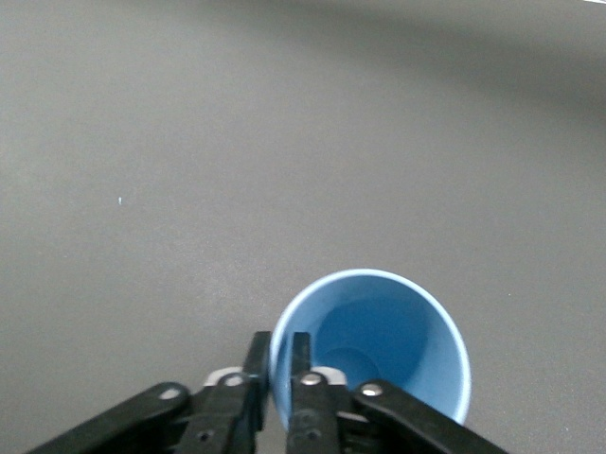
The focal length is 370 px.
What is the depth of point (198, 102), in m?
0.402
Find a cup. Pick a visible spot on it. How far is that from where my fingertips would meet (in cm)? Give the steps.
Where the fingertips would meet: at (282, 369), depth ~ 16.4 cm
Cup: at (374, 351), depth ~ 21.5 cm
Forward = object depth - fingertip depth = 21.5 - 16.4 = 5.1 cm
Right of the fingertips ~ 5.0 cm
Down from the fingertips ~ 0.8 cm
Total distance = sqrt(forward**2 + right**2 + down**2) = sqrt(5.1**2 + 5.0**2 + 0.8**2) = 7.2 cm
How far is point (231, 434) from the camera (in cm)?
8.9
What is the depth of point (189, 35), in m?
0.475
